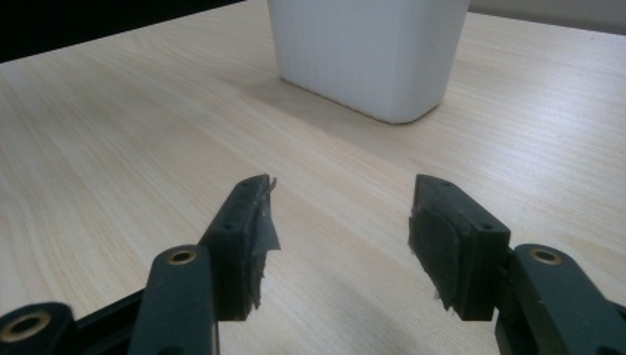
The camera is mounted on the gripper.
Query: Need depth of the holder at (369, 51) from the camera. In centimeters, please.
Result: 20.2 cm
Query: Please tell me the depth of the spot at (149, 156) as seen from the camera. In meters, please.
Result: 0.214 m
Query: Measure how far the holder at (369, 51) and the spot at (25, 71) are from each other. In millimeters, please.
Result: 369 mm
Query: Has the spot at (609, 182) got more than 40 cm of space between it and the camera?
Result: no
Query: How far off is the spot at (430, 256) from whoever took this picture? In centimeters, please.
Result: 8.9 cm
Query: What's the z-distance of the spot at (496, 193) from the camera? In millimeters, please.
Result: 174 mm
